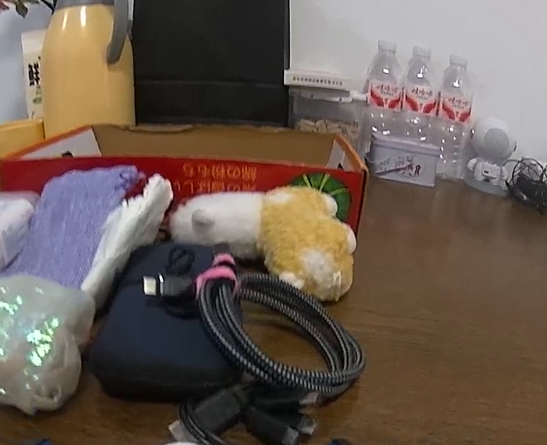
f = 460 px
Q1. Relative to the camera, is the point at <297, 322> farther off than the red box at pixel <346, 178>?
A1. No

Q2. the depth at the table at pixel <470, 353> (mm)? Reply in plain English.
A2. Somewhere near 266 millimetres.

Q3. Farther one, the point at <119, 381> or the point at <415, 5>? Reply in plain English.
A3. My answer is the point at <415, 5>.

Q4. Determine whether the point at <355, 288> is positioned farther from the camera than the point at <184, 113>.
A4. No

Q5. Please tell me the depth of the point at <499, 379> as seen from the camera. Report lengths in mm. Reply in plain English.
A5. Somewhere near 242 millimetres.

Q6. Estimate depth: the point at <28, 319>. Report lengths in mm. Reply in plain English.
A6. About 166 millimetres from the camera.

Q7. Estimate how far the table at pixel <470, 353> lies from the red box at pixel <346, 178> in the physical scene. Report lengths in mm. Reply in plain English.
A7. Close to 169 millimetres.

